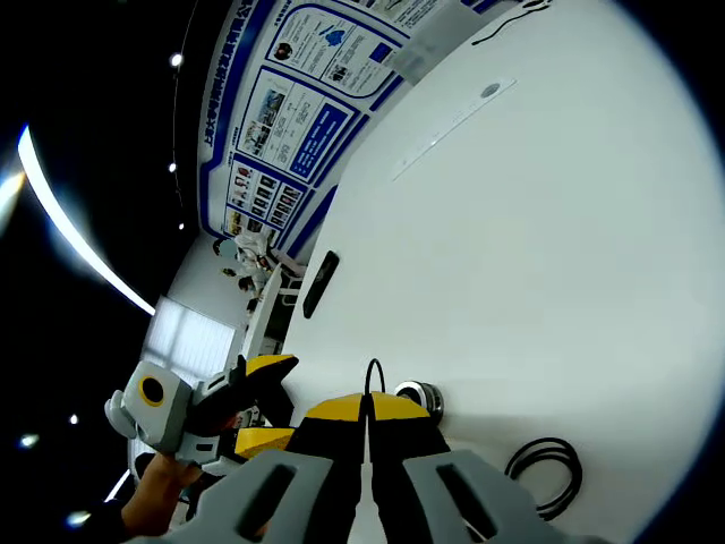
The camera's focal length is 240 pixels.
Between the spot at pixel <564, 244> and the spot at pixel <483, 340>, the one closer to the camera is the spot at pixel <564, 244>.
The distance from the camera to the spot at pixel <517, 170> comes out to 170 mm.
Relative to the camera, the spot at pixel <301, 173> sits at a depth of 2466 mm.
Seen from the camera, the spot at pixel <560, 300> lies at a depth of 108 mm.
